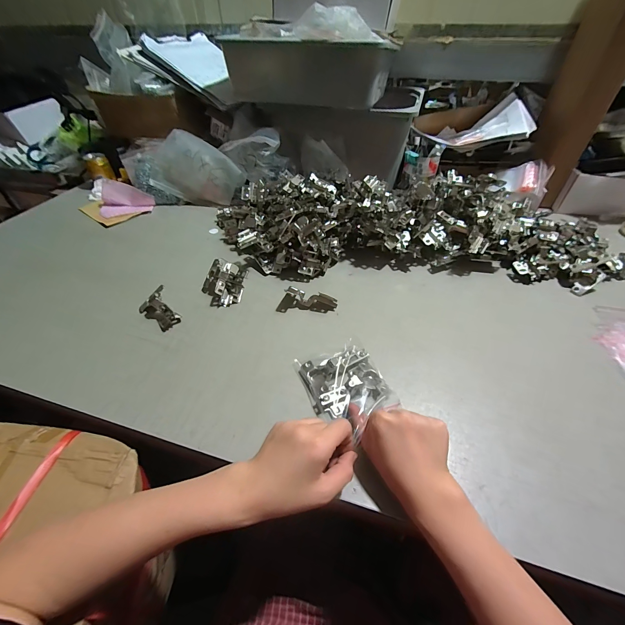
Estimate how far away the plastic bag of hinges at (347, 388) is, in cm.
42.3
